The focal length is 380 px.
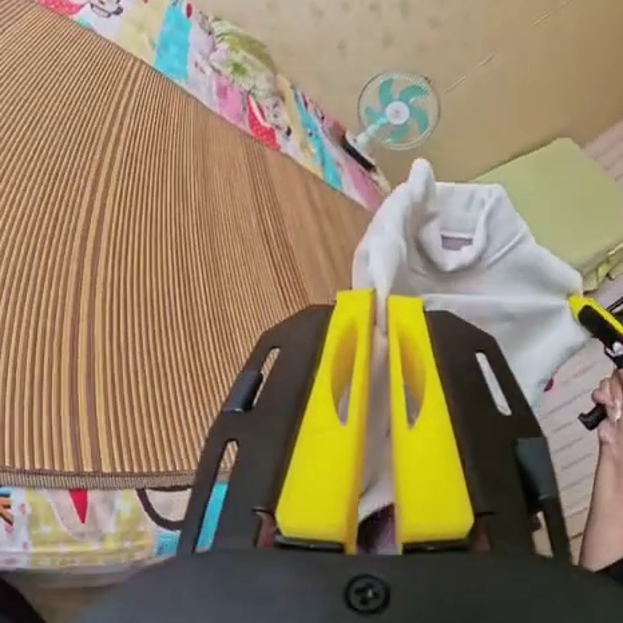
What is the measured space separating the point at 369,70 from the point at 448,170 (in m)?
0.887

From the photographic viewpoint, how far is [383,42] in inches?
53.72

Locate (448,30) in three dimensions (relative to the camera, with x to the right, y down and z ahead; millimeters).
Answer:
(560, -1273, 1340)

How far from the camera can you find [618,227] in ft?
5.476

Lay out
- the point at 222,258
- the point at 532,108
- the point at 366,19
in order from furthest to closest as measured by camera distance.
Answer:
the point at 532,108 > the point at 366,19 > the point at 222,258

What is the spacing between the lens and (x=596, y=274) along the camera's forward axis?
183.2cm

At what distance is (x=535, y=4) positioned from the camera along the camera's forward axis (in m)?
1.229

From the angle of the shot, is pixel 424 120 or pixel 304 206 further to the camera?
pixel 424 120

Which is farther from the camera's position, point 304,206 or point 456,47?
point 456,47

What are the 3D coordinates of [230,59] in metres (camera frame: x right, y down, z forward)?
(-0.295, -0.805, 1.070)

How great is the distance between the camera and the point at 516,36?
1380 millimetres

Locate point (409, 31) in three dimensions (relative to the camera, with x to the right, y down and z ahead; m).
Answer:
(0.374, -1.217, 1.333)

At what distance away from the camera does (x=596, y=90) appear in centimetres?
168.5

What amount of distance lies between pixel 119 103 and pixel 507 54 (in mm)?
1835

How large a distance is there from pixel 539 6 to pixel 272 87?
1.393 m

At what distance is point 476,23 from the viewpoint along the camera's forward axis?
131.7 cm

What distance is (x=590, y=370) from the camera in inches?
78.68

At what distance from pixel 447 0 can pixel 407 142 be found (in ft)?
2.240

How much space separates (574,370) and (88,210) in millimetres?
2619

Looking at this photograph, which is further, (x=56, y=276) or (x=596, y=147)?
(x=596, y=147)

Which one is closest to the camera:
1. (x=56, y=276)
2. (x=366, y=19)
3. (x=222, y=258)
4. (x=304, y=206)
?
(x=56, y=276)

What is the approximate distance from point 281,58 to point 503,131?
1374mm

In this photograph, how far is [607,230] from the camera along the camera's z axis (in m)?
1.709
